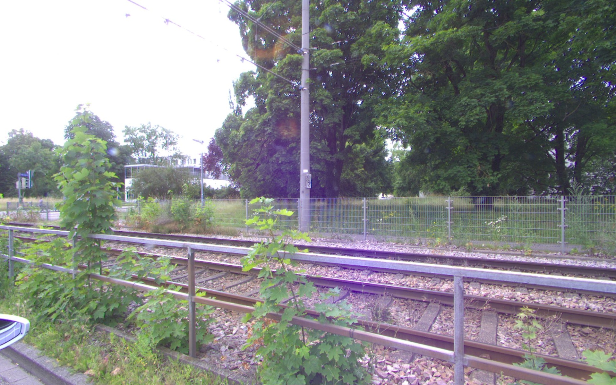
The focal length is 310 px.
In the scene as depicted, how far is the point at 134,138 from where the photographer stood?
70369mm

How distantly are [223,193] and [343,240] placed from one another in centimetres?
2494

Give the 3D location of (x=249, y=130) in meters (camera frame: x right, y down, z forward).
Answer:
(-2.87, -3.18, 15.36)

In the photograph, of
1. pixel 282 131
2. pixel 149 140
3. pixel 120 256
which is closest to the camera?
pixel 120 256

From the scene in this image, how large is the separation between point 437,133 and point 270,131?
7184mm

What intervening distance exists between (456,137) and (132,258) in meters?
11.5

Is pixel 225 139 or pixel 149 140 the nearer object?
pixel 225 139

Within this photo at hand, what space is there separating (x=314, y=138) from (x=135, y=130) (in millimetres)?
69692

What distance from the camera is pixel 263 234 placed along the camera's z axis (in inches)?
495

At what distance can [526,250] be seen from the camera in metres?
8.03

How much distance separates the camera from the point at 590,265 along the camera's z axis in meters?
6.78

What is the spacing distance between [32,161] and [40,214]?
65866 mm

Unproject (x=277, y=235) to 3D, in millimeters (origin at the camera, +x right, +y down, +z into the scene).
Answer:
(-1227, 1395, 12465)

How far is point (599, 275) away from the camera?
5.79 m

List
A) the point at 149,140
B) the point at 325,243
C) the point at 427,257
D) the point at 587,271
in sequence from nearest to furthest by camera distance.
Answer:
the point at 587,271, the point at 427,257, the point at 325,243, the point at 149,140

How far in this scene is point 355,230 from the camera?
1300 cm

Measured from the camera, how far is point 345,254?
329 inches

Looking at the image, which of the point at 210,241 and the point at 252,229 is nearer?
the point at 210,241

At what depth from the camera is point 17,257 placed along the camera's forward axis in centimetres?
451

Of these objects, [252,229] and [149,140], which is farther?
[149,140]

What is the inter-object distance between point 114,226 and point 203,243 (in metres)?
7.51

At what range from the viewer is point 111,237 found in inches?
145

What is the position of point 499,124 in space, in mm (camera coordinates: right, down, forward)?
(10000, -3684, 16465)
